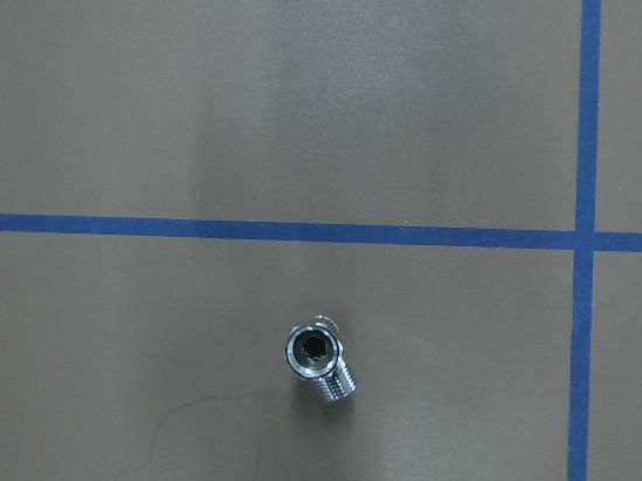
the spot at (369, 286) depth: 0.30 m
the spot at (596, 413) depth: 0.29 m
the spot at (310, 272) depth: 0.30 m
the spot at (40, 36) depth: 0.31 m
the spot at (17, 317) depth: 0.31 m
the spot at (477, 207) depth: 0.29 m
